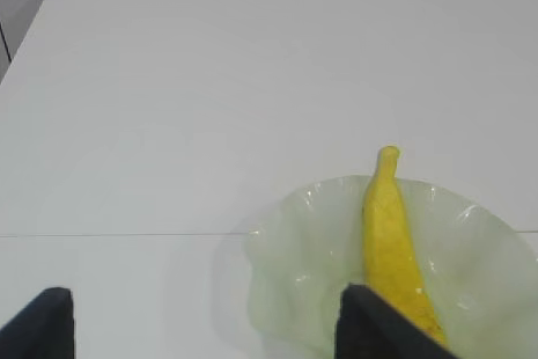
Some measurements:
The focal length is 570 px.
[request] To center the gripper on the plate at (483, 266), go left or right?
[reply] right
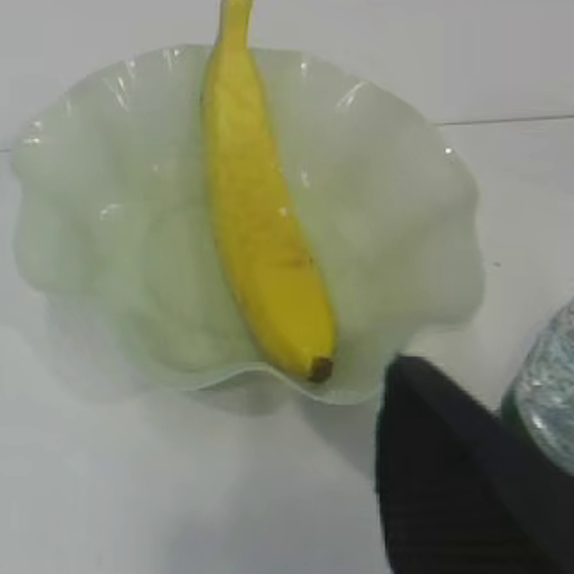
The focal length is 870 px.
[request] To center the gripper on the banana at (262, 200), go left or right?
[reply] right
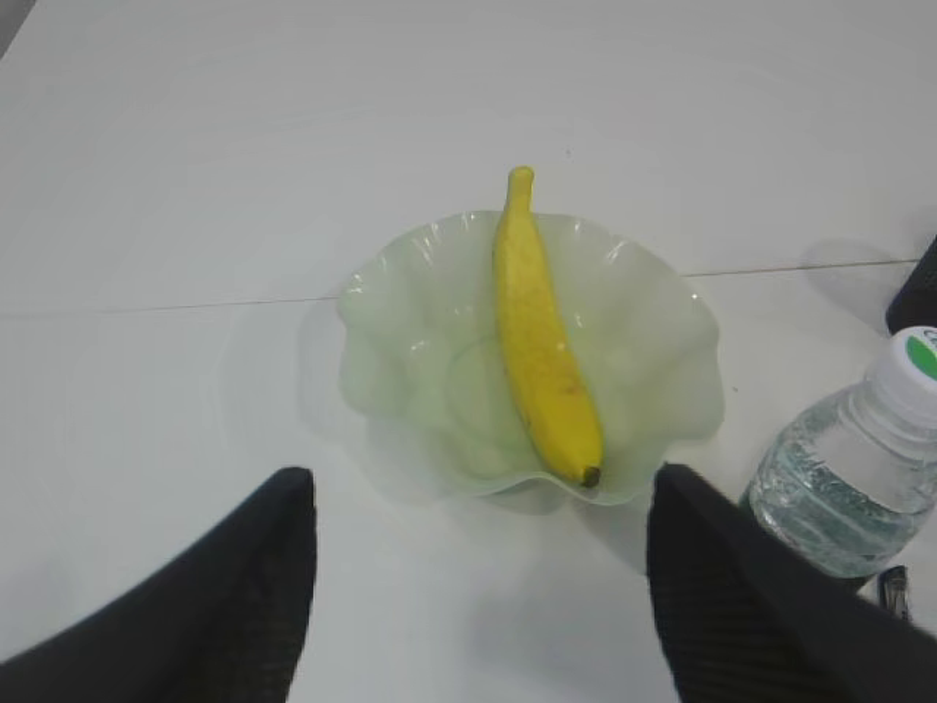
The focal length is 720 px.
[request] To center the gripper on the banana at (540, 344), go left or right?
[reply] right
